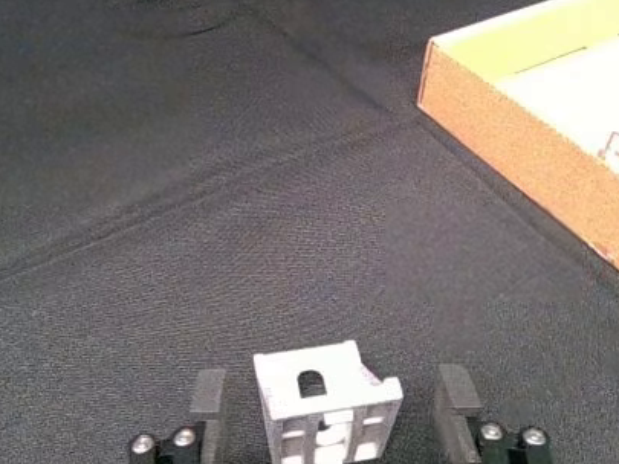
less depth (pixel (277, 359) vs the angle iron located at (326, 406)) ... angle iron located at (326, 406)
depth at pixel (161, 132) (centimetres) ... 29.4
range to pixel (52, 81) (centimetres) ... 31.5
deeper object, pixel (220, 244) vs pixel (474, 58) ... pixel (474, 58)
